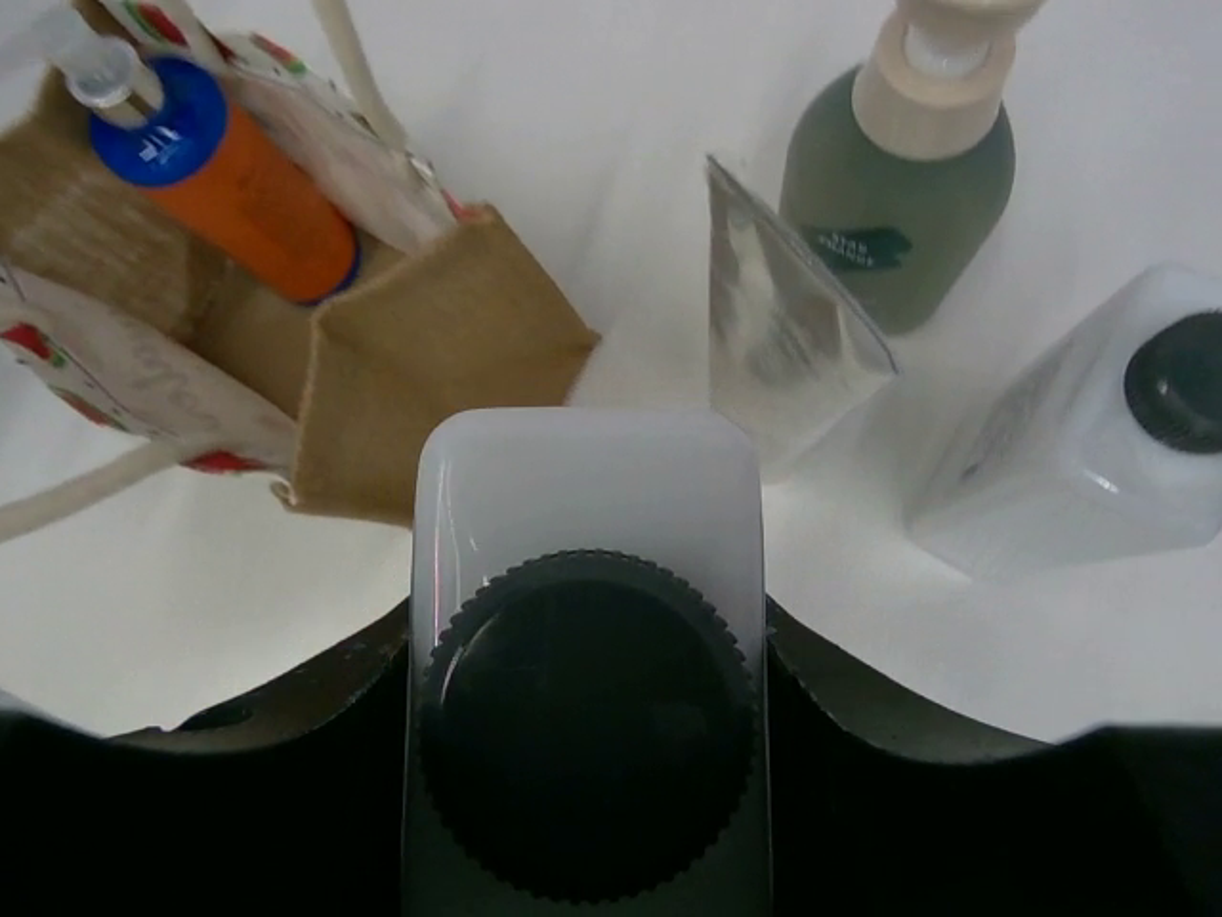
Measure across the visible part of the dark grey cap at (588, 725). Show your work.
Actual span ≈ 3.5 cm
Edge pixels: (421, 725), (755, 725)
Span in pixels = 755 - 421 = 334 px
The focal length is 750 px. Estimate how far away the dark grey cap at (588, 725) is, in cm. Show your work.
Depth = focal length * actual span / span in pixels = 750 * 3.5 / 334 = 7.9 cm
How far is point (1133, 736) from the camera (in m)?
0.034
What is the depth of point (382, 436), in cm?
30.2
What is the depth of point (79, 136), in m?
0.304
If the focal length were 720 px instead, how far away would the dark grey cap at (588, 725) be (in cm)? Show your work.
Depth = focal length * actual span / span in pixels = 720 * 3.5 / 334 = 7.5 cm
